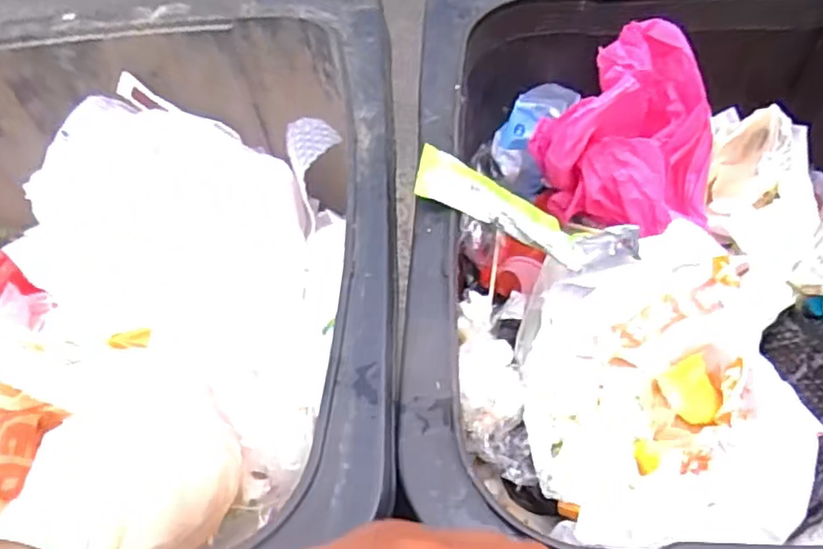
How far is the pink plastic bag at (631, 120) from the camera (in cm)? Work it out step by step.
Endpoints: (644, 19), (644, 236)
True size ≈ 20.7 cm
Size in pixels = 236 - 19 = 217 px
Focal length ≈ 650 px
Depth = focal length · true size / size in pixels = 650 · 20.7 / 217 = 62.0 cm
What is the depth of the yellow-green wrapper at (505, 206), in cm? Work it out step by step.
Endpoints: (417, 170), (585, 255)
True size ≈ 15.6 cm
Size in pixels = √((585 - 417)² + (255 - 170)²) = 188 px
Depth = focal length · true size / size in pixels = 650 · 15.6 / 188 = 53.9 cm
